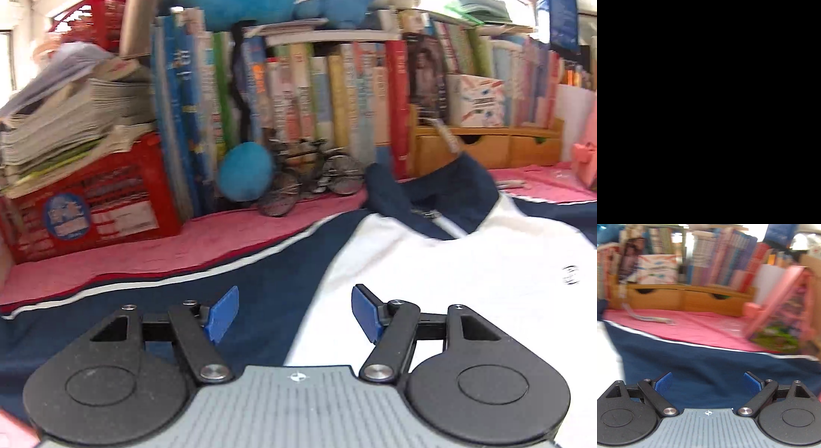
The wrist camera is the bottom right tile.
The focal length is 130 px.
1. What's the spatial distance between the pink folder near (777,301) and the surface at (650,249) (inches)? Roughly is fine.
16
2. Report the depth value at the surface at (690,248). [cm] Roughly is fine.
33
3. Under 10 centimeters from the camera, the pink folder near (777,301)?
No.
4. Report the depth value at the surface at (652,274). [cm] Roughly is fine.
32
